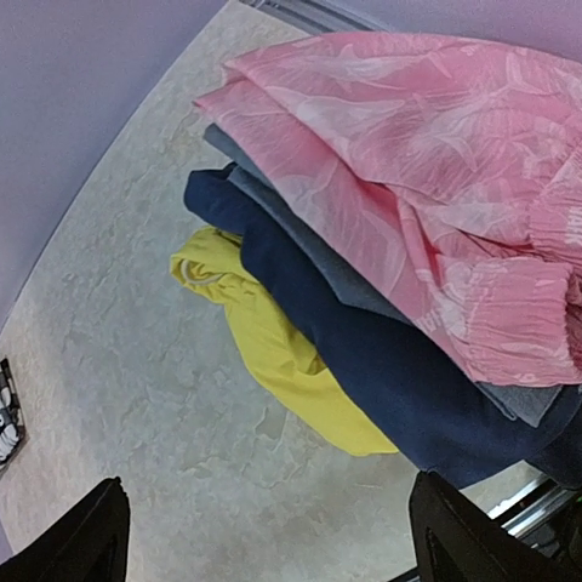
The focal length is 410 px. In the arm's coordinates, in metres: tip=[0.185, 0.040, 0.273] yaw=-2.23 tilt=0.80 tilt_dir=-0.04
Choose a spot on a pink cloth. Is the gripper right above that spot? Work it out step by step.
Pink cloth: at (472, 170)
Going straight down, the gripper lands at: (390, 431)
Gap right in the picture ≈ 0.055 m
Gap up in the picture ≈ 0.121 m
Picture right, in the arm's axes = (cos(yaw), sin(yaw)) = (cos(-2.23), sin(-2.23)) = (-0.612, -0.790)
Picture up, in the arm's axes = (-sin(yaw), cos(yaw)) = (0.790, -0.612)
Move = gap right × picture right + gap up × picture up = 0.055 × (-0.612, -0.790) + 0.121 × (0.790, -0.612) = (0.062, -0.118) m
Goal = tip + move = (0.185, 0.040) + (0.062, -0.118) = (0.247, -0.078) m
Distance to move = √(0.062² + (-0.118)²) = 0.133 m
Lined up (within 0.02 m)? 0.133 ≥ 0.02, so no
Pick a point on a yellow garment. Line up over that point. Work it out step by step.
Yellow garment: at (337, 412)
Going straight down, the gripper lands at: (390, 431)
Gap right in the picture ≈ -0.054 m
Gap up in the picture ≈ 0.003 m
Picture right, in the arm's axes = (cos(yaw), sin(yaw)) = (cos(-2.23), sin(-2.23)) = (-0.612, -0.790)
Picture up, in the arm's axes = (-sin(yaw), cos(yaw)) = (0.790, -0.612)
Move = gap right × picture right + gap up × picture up = -0.054 × (-0.612, -0.790) + 0.003 × (0.790, -0.612) = (0.035, 0.041) m
Goal = tip + move = (0.185, 0.040) + (0.035, 0.041) = (0.220, 0.081) m
Distance to move = √(0.035² + 0.041²) = 0.054 m
Lined up already (within 0.02 m)? 0.054 ≥ 0.02, so no
